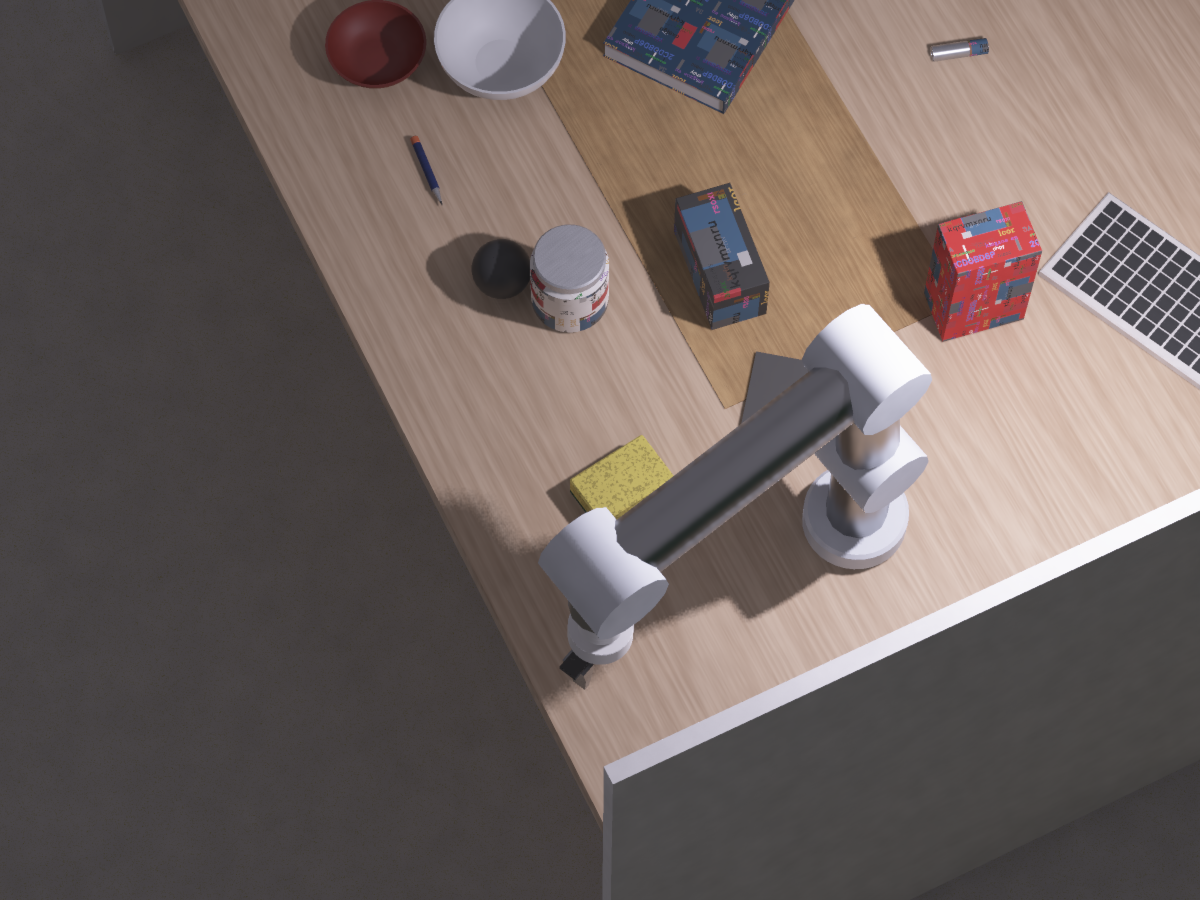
Query: Set the gripper width for the ball @ <501, 268>: how wide is it? Tell me briefly.
Result: Probably around 6 cm.
Query: From end to end, how long is the box @ <721, 256>? Tell me briefly.
Result: I make the box @ <721, 256> about 15 cm.
Query: How far is the box @ <721, 256> from where the picture was taken? Tell me briefly.
Result: 356 cm, roughly.
Query: need width of the jar @ <569, 278>
Tell me briefly.
Result: Looks like 8 cm.
Query: I'm curious how wide the box @ <721, 256> is. Tell me briefly.
Result: I'd say 8 cm.
Query: depth from camera for the bowl @ <499, 45>
Tell me briefly.
Result: 376 cm, roughly.
